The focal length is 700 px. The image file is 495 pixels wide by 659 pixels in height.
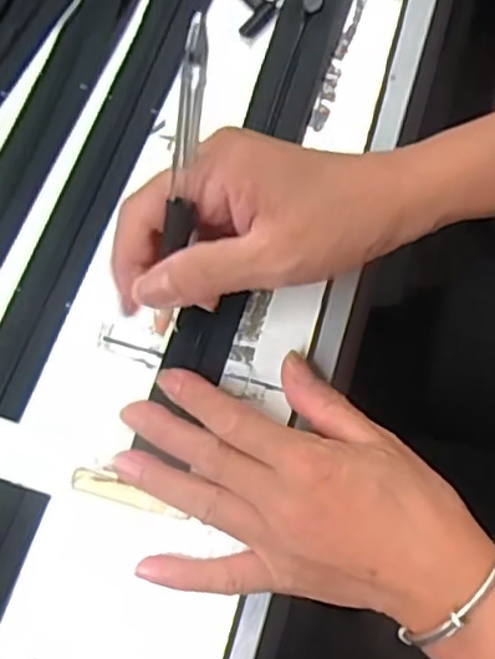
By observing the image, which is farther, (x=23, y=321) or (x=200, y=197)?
(x=23, y=321)

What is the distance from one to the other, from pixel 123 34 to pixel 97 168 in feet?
0.253

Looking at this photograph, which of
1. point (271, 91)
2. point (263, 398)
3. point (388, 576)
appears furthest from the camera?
point (271, 91)

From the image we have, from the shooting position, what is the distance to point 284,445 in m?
0.302

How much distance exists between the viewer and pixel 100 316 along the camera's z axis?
367mm

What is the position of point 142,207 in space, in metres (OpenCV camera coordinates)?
(-0.041, -0.048, 0.297)

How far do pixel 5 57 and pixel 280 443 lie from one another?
0.261 m

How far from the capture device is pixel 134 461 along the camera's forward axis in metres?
0.330

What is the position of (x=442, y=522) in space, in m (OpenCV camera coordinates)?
(0.084, 0.083, 0.287)

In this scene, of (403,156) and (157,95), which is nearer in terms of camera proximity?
(403,156)

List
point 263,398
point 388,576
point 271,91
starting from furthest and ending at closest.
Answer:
point 271,91, point 263,398, point 388,576

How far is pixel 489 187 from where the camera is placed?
0.315 meters

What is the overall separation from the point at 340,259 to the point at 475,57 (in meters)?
0.832

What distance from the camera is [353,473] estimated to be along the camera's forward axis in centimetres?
29.4

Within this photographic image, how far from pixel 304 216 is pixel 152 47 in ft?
0.564

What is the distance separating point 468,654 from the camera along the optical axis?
277 millimetres

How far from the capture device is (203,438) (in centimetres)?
32.4

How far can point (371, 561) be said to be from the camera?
29.0cm

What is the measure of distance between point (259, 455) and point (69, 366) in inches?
4.46

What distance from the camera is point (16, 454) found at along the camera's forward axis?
35.2 cm

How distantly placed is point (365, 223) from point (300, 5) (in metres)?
0.161

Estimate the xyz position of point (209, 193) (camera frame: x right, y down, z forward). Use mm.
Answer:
(-14, -53, 290)
